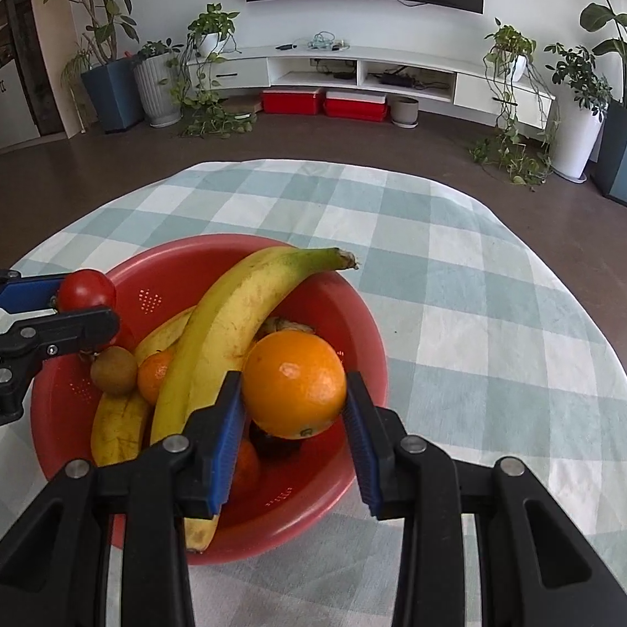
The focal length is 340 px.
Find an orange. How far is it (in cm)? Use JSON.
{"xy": [292, 374], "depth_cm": 10.1}
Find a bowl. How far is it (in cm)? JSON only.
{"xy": [167, 279], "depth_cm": 22.4}
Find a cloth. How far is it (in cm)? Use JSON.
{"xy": [501, 366], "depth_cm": 20.2}
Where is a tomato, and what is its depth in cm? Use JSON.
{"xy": [84, 289], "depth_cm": 14.1}
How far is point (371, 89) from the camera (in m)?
1.496
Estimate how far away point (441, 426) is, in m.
0.181
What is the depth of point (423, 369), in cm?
20.9
